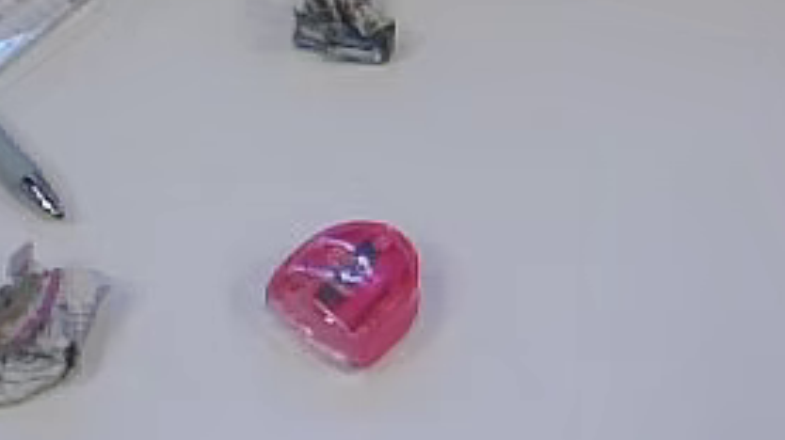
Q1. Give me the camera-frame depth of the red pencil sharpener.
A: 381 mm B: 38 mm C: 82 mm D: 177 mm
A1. A

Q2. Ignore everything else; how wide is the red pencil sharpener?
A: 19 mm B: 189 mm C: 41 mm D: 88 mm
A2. C

